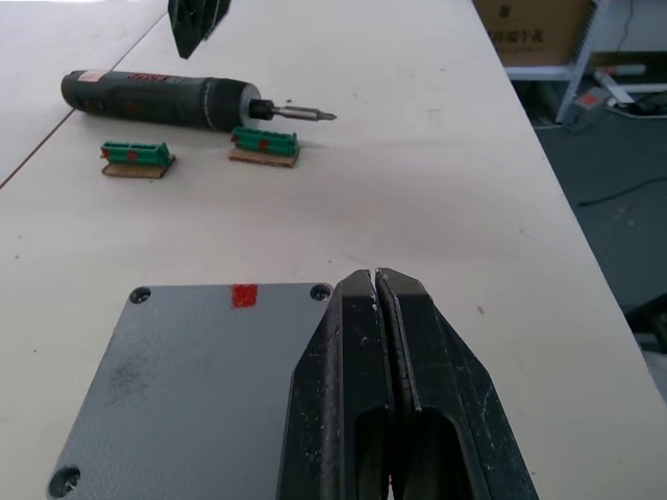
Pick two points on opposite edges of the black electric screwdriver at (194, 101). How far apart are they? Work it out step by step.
Physical size ≈ 21.7 cm
Opposite edges: (61, 84), (333, 119)
Size in pixels = sqrt((333 - 61)^2 + (119 - 84)^2) = 274 px
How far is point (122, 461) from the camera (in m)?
0.112
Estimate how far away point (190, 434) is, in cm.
11.6
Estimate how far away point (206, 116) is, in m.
0.299
